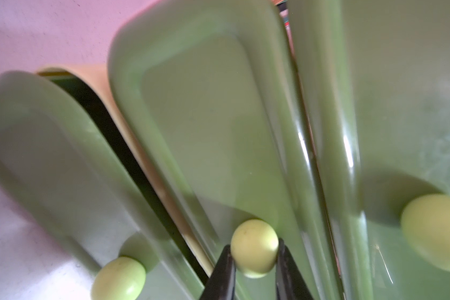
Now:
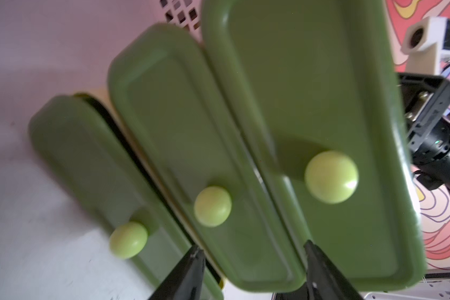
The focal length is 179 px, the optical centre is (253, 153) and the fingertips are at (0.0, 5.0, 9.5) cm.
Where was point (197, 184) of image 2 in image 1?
[232, 218]
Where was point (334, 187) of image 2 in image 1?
out of view
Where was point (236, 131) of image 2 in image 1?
[307, 152]
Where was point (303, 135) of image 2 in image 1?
[410, 168]
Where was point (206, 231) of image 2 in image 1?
[240, 278]
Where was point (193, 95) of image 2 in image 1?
[253, 98]
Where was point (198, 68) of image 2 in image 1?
[272, 59]
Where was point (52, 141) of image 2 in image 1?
out of view
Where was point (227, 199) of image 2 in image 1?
[273, 239]
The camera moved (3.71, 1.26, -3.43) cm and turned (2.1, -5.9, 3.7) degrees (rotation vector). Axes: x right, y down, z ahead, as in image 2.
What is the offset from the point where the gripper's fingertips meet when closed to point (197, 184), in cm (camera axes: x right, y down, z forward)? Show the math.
Match in image 1: (232, 218)
Lens distortion: small
With the camera's turn undone = (232, 218) rotated by (-2.1, 5.9, -3.7) degrees = (255, 226)
Disparity in x = 255 - 197 = 58 px
Pixels from centre = 255 - 253 = 2 px
Depth = (focal length * move right - pixels from centre * move ahead) / disparity = (179 * 3.71 - 2 * (-3.43)) / 58 = (664.09 - (-6.86)) / 58 = 670.95 / 58 = 11.6 cm
Right of the camera = (x - centre x) * depth / focal length = (197 - 253) * 11.6 / 179 = -3.6 cm
Down from the camera = (y - centre y) * depth / focal length = (184 - 153) * 11.6 / 179 = 2.0 cm
From the fingertips = (right, down, depth) - fingertips = (-3.6, 2.0, 11.6) - (0.0, 5.0, 9.5) = (-3.6, -3.0, 2.1) cm
Between the fingers? no
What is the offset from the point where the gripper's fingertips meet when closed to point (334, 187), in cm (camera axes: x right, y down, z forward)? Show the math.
Match in image 1: out of view, so can't triangulate
Estimated depth ≈ 8.3 cm
Right of the camera = (x - centre x) * depth / focal length = (334 - 253) * 8.3 / 179 = 3.8 cm
Down from the camera = (y - centre y) * depth / focal length = (187 - 153) * 8.3 / 179 = 1.6 cm
From the fingertips = (right, down, depth) - fingertips = (3.8, 1.6, 8.3) - (0.0, 5.0, 9.5) = (3.8, -3.4, -1.2) cm
Between the fingers? no
